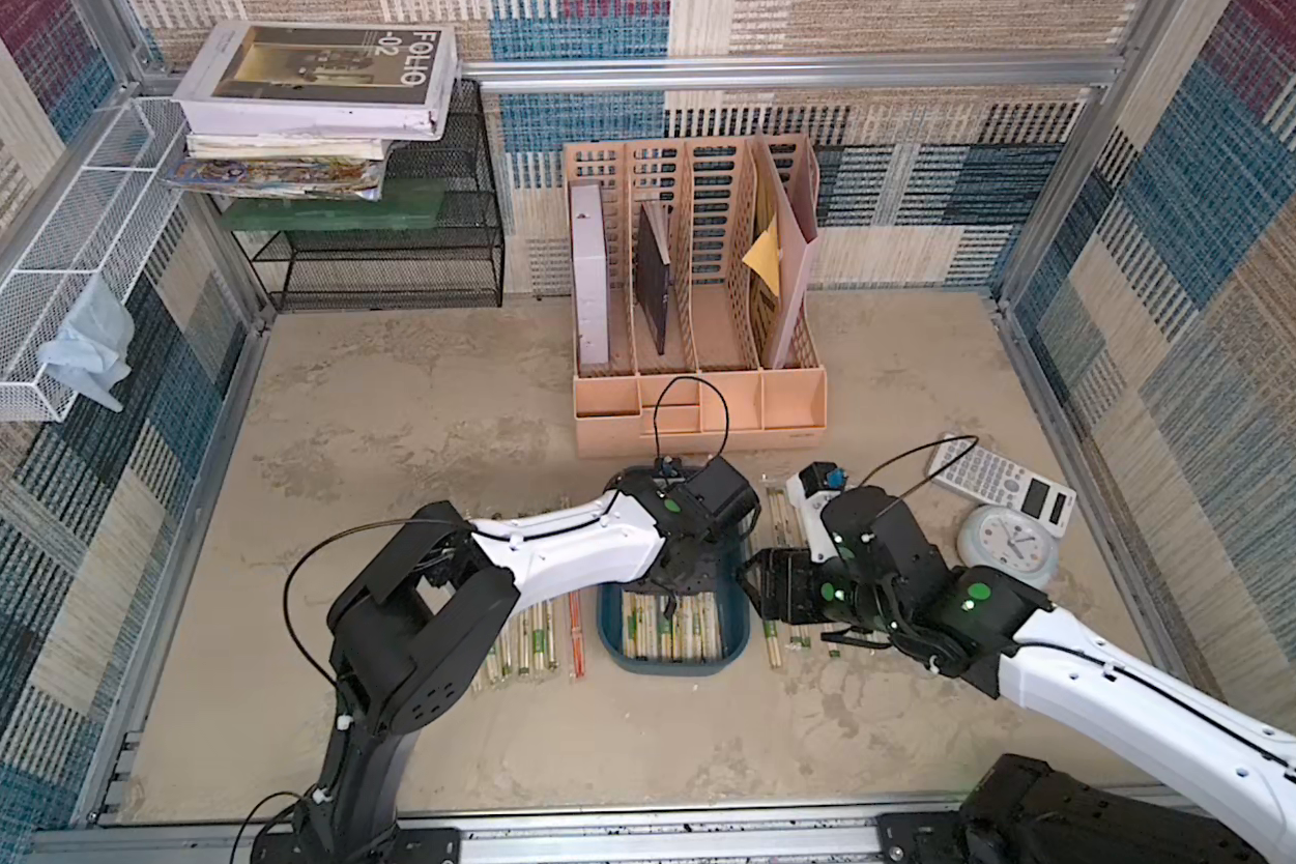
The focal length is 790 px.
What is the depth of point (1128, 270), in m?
0.99
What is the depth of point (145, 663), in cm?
93.9
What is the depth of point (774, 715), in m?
0.85
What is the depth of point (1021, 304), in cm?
124.9
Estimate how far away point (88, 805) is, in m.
0.84
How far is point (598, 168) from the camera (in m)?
1.10
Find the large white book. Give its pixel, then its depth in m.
(337, 80), 0.850 m
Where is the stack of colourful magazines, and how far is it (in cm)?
(277, 167), 84.3 cm
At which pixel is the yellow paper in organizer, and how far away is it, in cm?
(762, 257), 90.3 cm
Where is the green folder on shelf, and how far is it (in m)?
(393, 211), 0.964 m
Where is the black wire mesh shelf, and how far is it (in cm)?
(459, 264), 122.1 cm
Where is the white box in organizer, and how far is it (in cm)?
(587, 203), 105.8 cm
